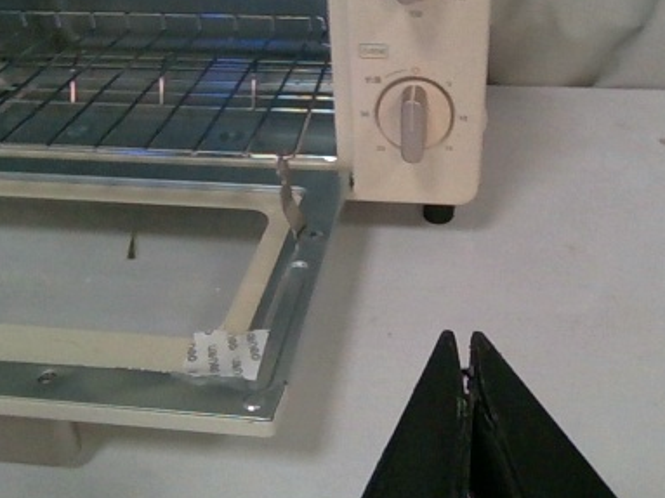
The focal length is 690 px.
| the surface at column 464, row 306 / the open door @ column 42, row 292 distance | 209 mm |
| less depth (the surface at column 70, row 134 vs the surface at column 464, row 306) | The surface at column 464, row 306 |
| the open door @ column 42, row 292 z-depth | 358 mm |
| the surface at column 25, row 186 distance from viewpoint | 374 mm |
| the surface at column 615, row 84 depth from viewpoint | 530 mm |
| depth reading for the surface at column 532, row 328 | 323 mm |
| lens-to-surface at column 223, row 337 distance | 265 mm |
